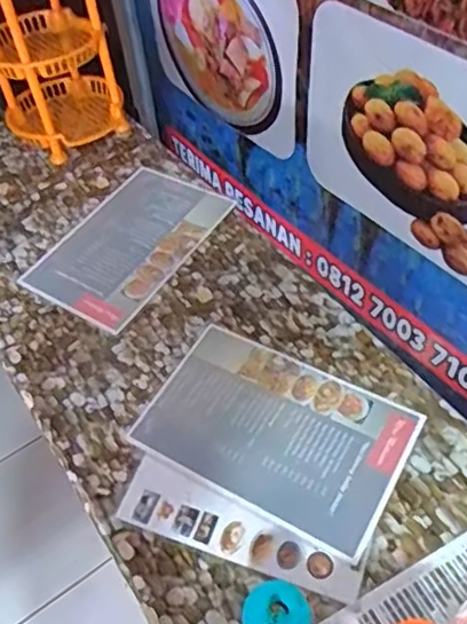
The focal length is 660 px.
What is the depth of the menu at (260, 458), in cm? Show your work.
Edges: (165, 381), (391, 494)
Real size ≈ 32.8 cm
Apparent size = √((391 - 165)² + (494 - 381)²) = 253 px
Distance = focal length × real size / apparent size = 660 × 32.8 / 253 = 85.6 cm
